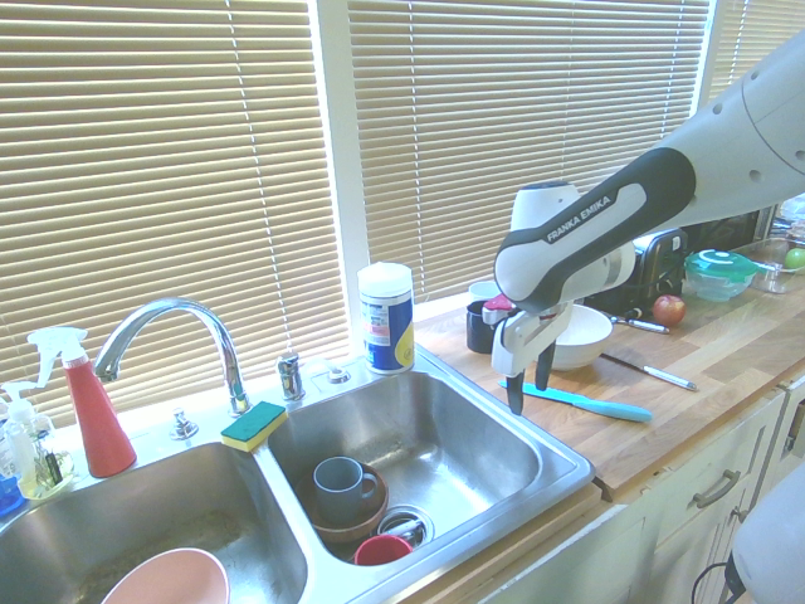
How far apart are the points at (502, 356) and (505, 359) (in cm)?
0.5
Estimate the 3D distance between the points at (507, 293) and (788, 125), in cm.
29.9
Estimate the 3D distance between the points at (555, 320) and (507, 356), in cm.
13.6
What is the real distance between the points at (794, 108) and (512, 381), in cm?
48.1
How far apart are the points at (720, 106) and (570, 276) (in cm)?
19.9
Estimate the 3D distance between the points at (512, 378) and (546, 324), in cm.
9.7
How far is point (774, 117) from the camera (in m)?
0.374
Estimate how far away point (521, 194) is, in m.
0.669
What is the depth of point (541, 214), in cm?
65.2
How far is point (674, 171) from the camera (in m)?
0.422
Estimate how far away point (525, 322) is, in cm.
69.5
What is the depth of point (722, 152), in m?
0.407
